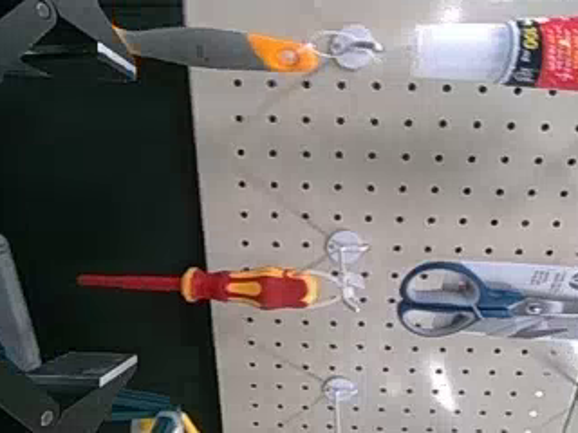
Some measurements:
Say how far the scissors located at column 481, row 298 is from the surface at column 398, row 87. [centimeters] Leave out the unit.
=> 17.9
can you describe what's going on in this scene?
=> several tools and supplies hang on or sit against a light pegboard with rows of small holes, including a red and yellow screwdriver and a pair of blue-handled scissors. there's also an orange and grey tool and a can with a red and black label near the top. dark gripper fingers show along the left edge, in front of a dark area.
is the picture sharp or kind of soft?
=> a bit soft and grainy
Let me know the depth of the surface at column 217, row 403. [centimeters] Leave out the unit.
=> 47.5
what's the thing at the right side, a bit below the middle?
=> scissors with dark blue handles
